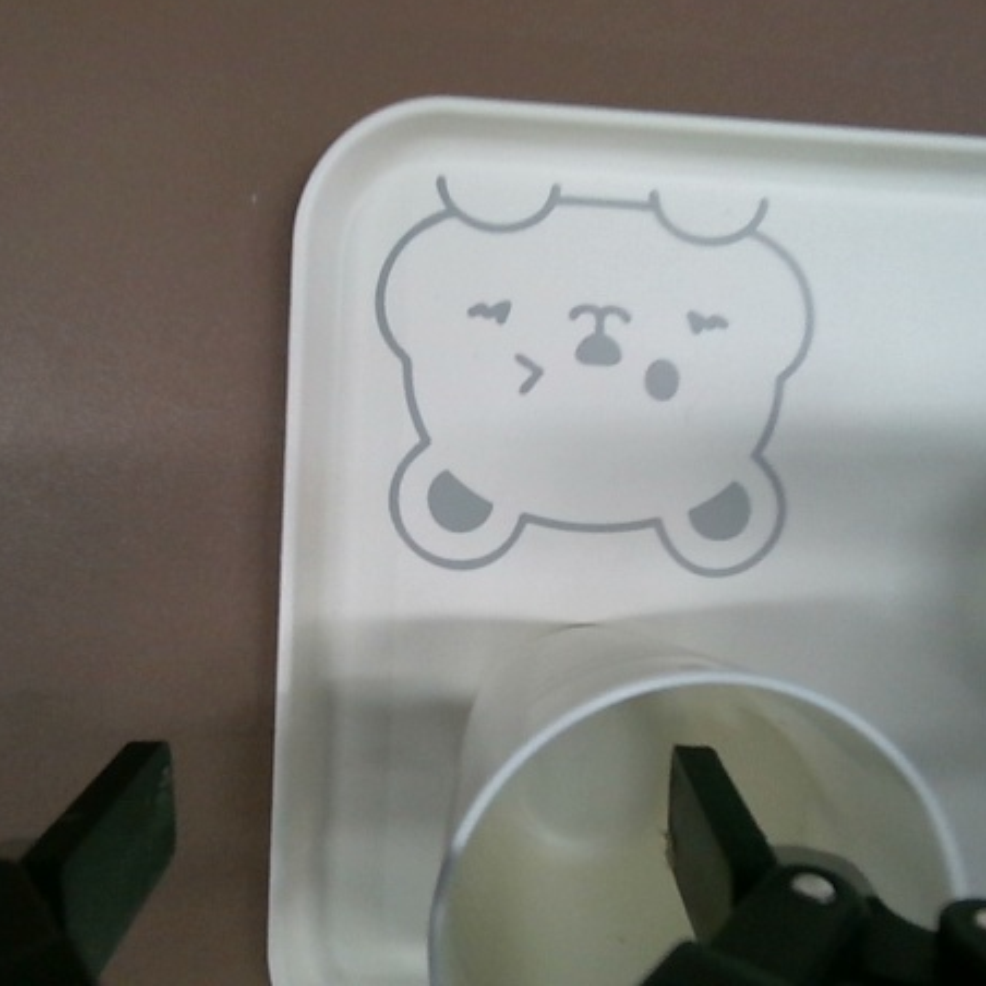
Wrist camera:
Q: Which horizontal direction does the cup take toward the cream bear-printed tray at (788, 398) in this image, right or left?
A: right
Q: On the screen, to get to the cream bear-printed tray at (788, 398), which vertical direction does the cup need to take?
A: up
